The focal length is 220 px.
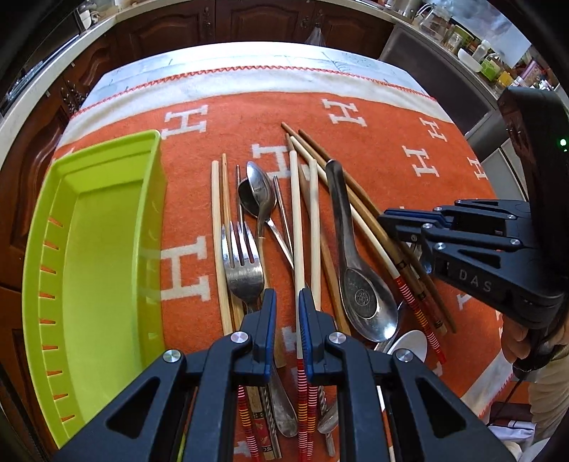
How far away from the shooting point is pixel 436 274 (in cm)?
10.1

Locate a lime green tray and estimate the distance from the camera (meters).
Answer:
[95,256], 0.123 meters

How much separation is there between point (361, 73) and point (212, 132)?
29.4cm

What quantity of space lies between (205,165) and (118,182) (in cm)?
8.0

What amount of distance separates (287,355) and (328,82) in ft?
1.021

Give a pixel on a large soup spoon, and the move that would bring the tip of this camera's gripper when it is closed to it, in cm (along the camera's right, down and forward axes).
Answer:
[359,284], offset (5.4, -0.4, 1.6)

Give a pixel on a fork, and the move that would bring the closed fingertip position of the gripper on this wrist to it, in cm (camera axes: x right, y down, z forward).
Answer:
[242,263], offset (-2.5, -2.2, -0.1)

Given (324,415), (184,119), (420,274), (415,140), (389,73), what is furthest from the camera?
(389,73)

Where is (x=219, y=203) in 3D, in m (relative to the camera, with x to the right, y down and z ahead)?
(-0.046, -0.027, 0.153)

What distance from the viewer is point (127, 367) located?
0.340ft

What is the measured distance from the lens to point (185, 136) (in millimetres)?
171

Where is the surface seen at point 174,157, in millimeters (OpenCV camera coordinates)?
(-94, -73, 162)

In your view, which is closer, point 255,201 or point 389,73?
point 255,201

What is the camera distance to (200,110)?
0.184 metres

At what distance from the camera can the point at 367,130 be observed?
0.689 ft

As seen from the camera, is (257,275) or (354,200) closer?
(257,275)

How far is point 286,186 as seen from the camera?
0.550 ft

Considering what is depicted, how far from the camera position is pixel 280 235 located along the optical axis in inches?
5.90

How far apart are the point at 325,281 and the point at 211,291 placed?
0.252 feet

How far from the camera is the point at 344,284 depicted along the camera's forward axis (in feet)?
0.475

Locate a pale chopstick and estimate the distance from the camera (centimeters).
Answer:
[296,220], 15.2 centimeters
